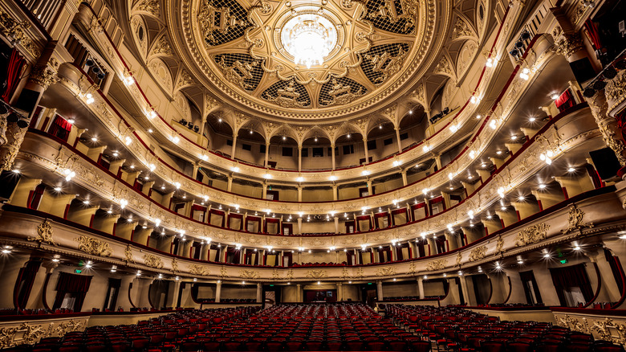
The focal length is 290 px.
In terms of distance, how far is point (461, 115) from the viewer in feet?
65.0

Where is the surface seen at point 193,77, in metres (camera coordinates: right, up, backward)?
(-9.93, 8.19, -23.95)

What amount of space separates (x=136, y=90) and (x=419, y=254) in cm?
2201

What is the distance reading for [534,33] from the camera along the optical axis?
9.86 meters

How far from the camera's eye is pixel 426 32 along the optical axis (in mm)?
21016

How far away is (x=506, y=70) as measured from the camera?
45.2ft

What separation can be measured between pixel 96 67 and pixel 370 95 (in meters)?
21.4

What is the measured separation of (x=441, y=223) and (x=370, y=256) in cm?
768

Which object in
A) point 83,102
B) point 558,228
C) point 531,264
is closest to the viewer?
point 558,228

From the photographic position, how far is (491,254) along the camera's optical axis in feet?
43.7

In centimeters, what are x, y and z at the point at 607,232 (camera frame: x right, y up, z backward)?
(811, -156, -792)

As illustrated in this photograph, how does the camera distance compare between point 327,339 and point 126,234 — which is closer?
point 327,339

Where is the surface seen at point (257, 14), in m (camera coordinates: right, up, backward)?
(-4.20, 12.17, -21.62)

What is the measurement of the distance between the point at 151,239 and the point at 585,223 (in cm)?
2225

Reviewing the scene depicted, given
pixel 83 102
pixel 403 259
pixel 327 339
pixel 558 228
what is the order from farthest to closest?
pixel 403 259
pixel 83 102
pixel 558 228
pixel 327 339

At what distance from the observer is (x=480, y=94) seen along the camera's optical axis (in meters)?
16.0

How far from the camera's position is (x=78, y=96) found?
1090 centimetres

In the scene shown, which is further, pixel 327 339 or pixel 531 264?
pixel 531 264

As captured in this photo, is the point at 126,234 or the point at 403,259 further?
the point at 403,259

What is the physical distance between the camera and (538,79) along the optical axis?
31.8 feet

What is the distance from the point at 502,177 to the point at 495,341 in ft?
32.6

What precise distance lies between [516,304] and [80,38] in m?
22.1

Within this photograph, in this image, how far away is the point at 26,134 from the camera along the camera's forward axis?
373 inches
